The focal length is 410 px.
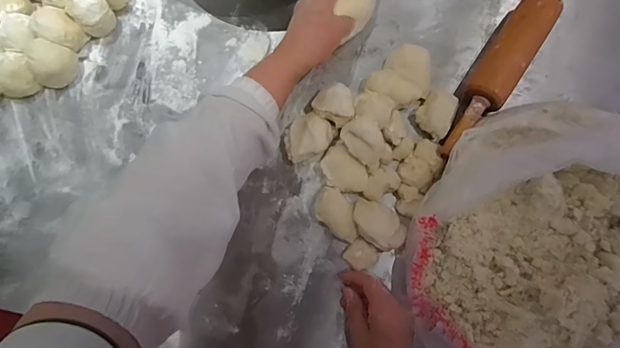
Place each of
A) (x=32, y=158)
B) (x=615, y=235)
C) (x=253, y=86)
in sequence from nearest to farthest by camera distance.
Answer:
(x=253, y=86) → (x=615, y=235) → (x=32, y=158)

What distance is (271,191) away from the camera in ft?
1.751

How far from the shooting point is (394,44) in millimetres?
573

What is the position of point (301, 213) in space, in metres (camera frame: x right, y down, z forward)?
(-0.010, 0.050, 0.526)

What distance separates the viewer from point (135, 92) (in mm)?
558

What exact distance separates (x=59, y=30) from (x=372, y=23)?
411mm

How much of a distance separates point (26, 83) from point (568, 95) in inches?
28.34

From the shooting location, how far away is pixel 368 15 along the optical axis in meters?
0.556

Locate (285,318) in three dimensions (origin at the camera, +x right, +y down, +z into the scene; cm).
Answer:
(-3.0, 17.8, 50.8)

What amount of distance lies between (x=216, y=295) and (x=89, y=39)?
0.386 meters

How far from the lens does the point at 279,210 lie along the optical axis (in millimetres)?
529

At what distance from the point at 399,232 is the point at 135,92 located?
39.4 centimetres

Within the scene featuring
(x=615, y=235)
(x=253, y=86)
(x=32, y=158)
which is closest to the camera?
(x=253, y=86)

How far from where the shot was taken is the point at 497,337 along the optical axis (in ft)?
1.496

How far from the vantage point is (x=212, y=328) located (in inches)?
19.75

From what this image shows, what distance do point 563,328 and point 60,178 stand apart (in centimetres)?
62.1

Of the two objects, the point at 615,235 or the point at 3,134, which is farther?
the point at 3,134

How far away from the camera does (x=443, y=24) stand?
0.579 m

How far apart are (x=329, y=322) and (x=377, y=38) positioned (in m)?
0.385

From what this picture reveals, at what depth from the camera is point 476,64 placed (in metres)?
0.559

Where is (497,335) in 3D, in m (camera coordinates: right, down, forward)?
(0.208, 0.179, 0.457)

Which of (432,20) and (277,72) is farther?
(432,20)
